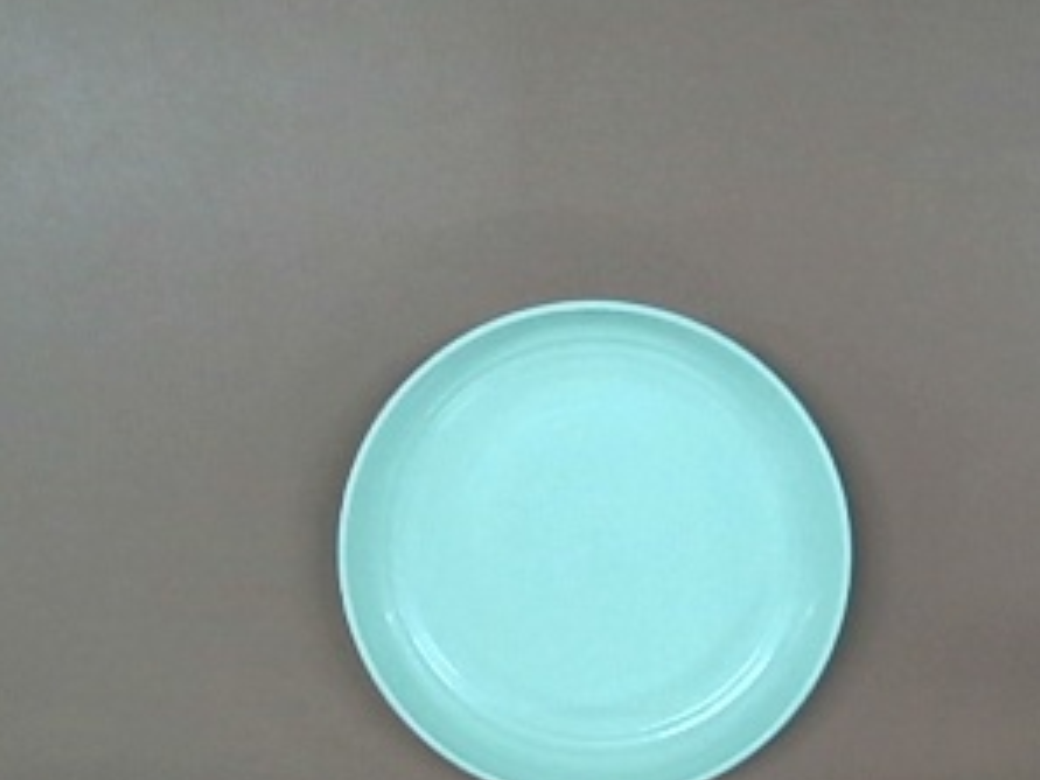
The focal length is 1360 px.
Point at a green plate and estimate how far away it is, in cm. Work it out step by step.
Pixel: (590, 554)
Opposite edges: (337, 554), (852, 554)
Size in the image = 852 - 337 = 515 px
Actual size ≈ 20.0 cm
Distance = focal length × actual size / size in the image = 1360 × 20.0 / 515 = 52.8 cm
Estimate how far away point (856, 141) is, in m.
0.522
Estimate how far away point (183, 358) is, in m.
0.539
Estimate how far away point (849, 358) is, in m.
0.536
